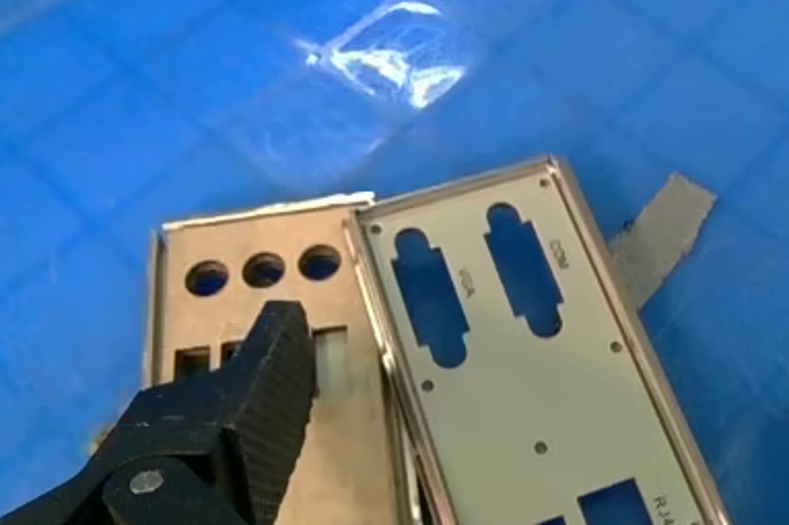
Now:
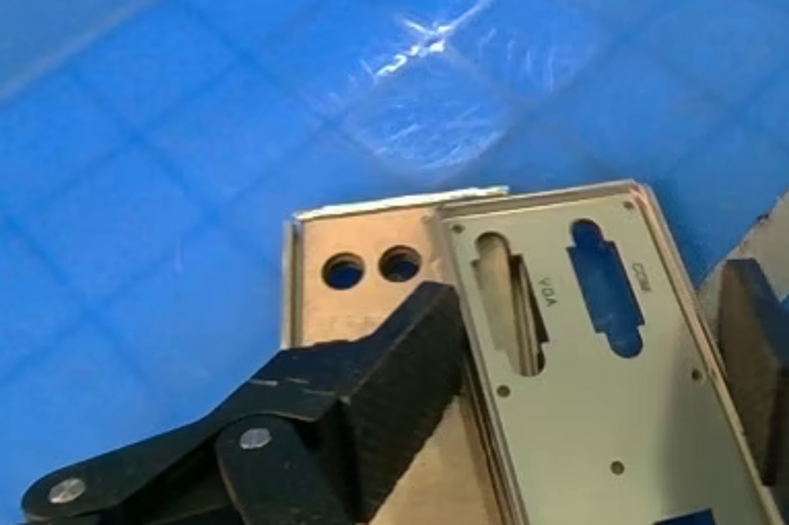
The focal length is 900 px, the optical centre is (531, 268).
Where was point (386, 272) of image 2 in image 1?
[250, 279]
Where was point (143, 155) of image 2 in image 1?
[20, 166]
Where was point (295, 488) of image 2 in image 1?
on the gripper
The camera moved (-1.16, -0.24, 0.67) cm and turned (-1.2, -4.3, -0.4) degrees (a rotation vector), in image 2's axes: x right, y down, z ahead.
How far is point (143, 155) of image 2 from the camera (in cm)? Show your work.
Same point in image 1: (20, 166)
Lens distortion: small
Without the rotation = (20, 166) rotated by (1.2, 4.3, 0.4) degrees = (105, 148)
Shift in x = 105 − 143 = -38 px
Pixels from centre = 105 − 531 = -426 px
Depth = (focal length × move right − pixels from centre × move ahead) / shift = (900 × (-1.16) − (-426) × 0.67) / (-38) = (-1044 − (-285.42)) / (-38) = -758.58 / (-38) = 20.0 cm
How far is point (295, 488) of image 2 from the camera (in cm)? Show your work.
Same point in image 1: it moves with the camera, so can't triangulate
Depth by eye ≈ 10.3 cm
